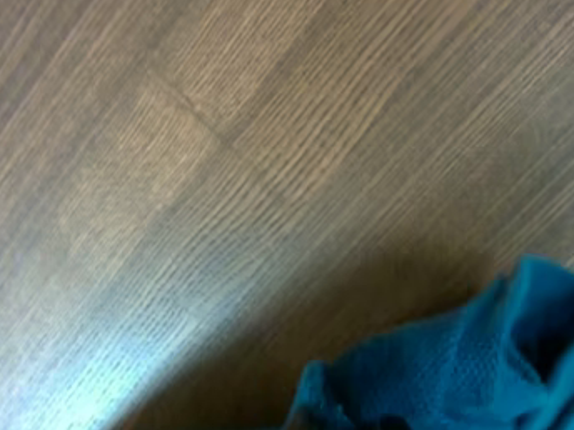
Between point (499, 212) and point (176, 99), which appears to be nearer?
point (499, 212)

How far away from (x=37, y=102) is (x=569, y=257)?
0.879 ft

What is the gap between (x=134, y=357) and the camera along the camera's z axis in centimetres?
28.6

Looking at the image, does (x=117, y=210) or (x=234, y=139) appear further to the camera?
(x=117, y=210)

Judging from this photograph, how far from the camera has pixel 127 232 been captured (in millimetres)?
282

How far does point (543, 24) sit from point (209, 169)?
16.2cm

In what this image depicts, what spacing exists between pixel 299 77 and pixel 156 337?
5.78 inches

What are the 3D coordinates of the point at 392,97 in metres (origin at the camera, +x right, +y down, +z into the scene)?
(0.047, -0.052, 0.237)

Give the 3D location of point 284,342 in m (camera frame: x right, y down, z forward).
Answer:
(0.000, 0.061, 0.260)

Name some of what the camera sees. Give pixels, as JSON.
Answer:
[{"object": "blue fabric", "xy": [494, 384]}]

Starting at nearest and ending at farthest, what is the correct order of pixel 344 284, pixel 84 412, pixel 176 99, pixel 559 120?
pixel 559 120 → pixel 344 284 → pixel 176 99 → pixel 84 412

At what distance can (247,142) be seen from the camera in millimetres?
259

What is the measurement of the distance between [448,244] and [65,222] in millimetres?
193

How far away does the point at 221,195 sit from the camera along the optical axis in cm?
26.5

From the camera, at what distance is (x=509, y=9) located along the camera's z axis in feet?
0.722

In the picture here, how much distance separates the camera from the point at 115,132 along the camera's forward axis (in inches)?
11.04

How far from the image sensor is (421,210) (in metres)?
0.236

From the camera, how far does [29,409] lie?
30.7 centimetres
